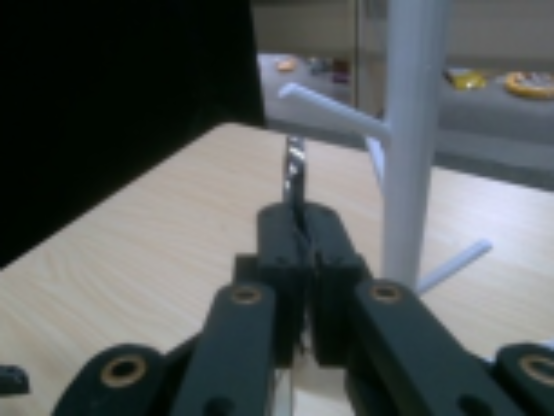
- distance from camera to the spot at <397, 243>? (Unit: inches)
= 7
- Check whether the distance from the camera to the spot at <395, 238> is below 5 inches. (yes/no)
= No.
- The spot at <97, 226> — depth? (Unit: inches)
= 18
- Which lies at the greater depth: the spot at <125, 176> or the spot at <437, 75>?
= spot at <125, 176>
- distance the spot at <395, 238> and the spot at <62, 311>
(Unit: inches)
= 13
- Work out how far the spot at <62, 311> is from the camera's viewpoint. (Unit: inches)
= 14
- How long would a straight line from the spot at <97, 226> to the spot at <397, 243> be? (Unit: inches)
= 15
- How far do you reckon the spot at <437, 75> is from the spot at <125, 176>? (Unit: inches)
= 41
